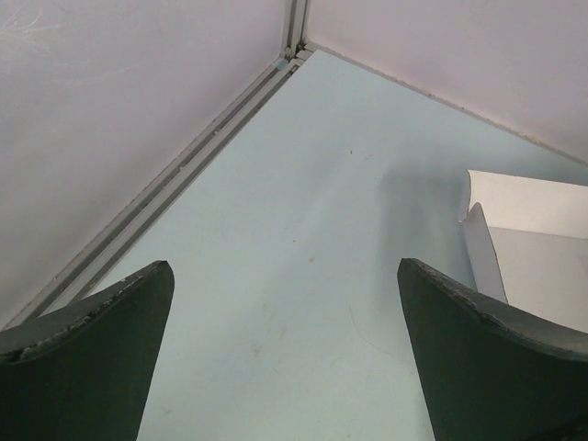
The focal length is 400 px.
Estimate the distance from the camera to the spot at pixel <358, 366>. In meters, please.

0.377 m.

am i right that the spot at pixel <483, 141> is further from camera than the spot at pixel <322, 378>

Yes.

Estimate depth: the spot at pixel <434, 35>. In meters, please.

0.566 m.

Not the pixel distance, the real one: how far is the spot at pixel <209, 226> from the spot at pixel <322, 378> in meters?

0.199 m.

